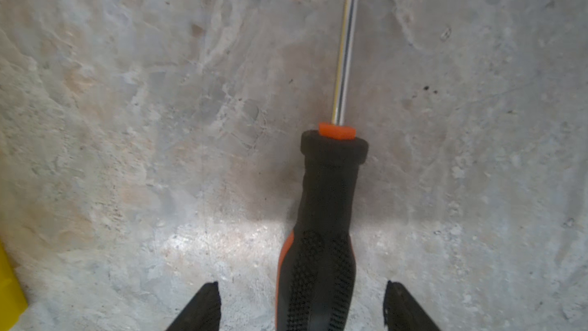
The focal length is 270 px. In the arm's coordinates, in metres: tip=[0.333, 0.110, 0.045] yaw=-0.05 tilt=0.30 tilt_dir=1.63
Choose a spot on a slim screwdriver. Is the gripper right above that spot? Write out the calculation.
Slim screwdriver: pixel (321, 260)
Spot straight below the gripper: (308, 285)
Offset right in the image ≈ 0.005 m
Offset up in the image ≈ 0.007 m
Image right, in the arm's axes = (cos(yaw), sin(yaw)) = (cos(-0.05), sin(-0.05)) = (0.999, -0.050)
Image up, in the arm's axes = (-sin(yaw), cos(yaw)) = (0.050, 0.999)
Move = offset right × image right + offset up × image up = 0.005 × (0.999, -0.050) + 0.007 × (0.050, 0.999) = (0.005, 0.007) m
New position = tip + move = (0.333, 0.110) + (0.005, 0.007) = (0.338, 0.117) m
Length of the move = √(0.005² + 0.007²) = 0.009 m
Lined up (within 0.02 m)? 0.009 < 0.02, so yes
